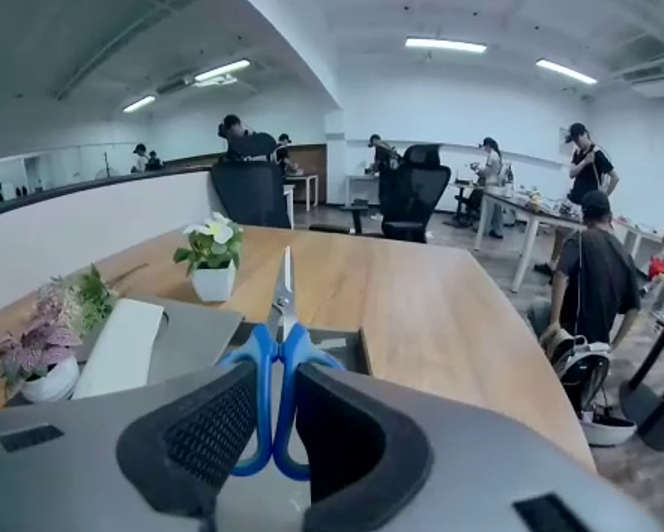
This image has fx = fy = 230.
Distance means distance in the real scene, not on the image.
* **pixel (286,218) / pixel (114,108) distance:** 21.8 ft.
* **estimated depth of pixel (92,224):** 1.3 ft.
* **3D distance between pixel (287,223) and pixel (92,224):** 3.2 ft.
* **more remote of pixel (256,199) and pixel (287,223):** Pixel (287,223).
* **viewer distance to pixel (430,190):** 4.6 ft.
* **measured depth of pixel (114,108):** 11.0 ft.
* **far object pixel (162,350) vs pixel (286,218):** Pixel (286,218).
